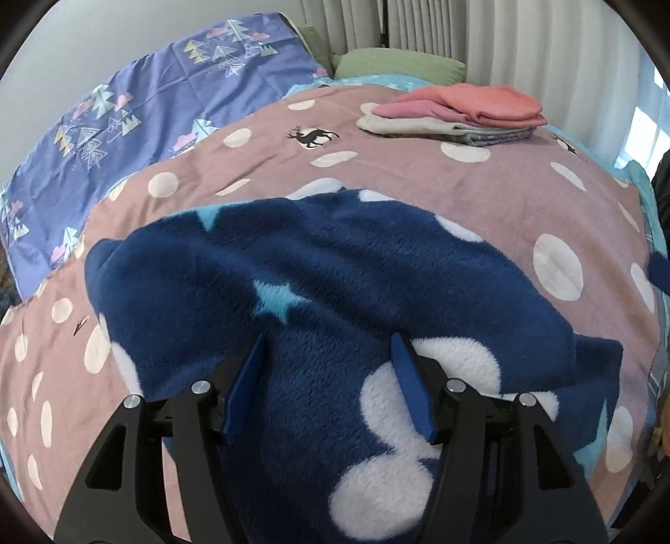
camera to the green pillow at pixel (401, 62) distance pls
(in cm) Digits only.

69.6

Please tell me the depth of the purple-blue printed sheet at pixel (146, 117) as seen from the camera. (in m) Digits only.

0.597

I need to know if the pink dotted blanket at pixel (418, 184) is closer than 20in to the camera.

Yes.

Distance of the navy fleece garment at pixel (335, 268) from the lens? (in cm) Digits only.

11.7

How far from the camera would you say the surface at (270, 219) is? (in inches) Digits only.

5.4

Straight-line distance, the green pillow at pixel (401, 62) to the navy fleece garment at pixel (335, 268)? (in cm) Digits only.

100.4

